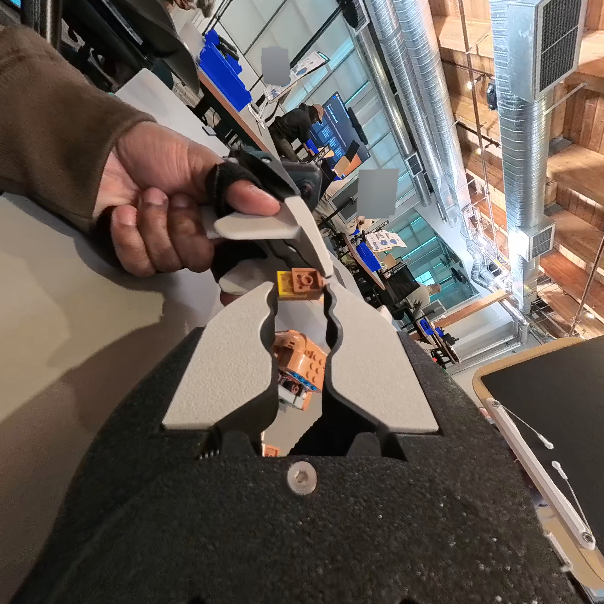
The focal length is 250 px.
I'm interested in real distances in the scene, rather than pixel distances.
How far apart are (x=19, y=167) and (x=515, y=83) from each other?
339.2 centimetres

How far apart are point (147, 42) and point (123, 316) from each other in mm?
363

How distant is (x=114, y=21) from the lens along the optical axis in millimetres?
299

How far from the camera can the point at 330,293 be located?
11.7 centimetres

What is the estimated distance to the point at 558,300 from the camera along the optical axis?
16.175 ft

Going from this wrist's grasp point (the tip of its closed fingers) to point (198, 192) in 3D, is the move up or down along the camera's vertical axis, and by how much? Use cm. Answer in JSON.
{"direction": "up", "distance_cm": 6.8}

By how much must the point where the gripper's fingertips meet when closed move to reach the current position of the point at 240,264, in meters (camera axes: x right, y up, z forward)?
(-0.044, 0.019, 0.042)

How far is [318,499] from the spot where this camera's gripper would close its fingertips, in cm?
10.7

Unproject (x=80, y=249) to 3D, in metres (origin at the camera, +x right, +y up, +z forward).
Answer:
(-0.150, 0.036, 0.171)

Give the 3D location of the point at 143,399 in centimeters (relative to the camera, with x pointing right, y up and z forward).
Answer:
(-4.3, -2.6, 6.8)

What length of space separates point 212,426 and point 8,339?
5.12 inches

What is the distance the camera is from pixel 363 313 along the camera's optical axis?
0.341ft

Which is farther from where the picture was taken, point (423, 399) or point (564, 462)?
point (564, 462)

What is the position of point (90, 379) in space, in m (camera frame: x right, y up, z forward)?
(-0.114, -0.042, 0.136)

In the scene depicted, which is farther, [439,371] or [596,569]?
[596,569]

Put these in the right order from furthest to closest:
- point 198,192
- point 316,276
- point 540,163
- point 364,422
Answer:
point 540,163 → point 198,192 → point 316,276 → point 364,422

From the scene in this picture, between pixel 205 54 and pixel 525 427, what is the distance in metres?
1.925

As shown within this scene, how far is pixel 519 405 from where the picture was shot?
475 millimetres

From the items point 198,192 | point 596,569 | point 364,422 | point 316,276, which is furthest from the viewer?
point 596,569

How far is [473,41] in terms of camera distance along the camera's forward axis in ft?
10.601

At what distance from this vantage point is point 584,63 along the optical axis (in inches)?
87.59

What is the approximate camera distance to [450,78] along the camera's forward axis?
4.214 m

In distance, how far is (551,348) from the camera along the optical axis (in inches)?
19.71

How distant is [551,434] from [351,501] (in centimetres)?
60.7

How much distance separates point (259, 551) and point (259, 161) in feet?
0.610

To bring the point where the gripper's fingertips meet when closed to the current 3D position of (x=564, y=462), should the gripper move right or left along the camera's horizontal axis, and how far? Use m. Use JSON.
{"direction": "right", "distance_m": 0.432}

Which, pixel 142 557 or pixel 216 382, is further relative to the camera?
pixel 216 382
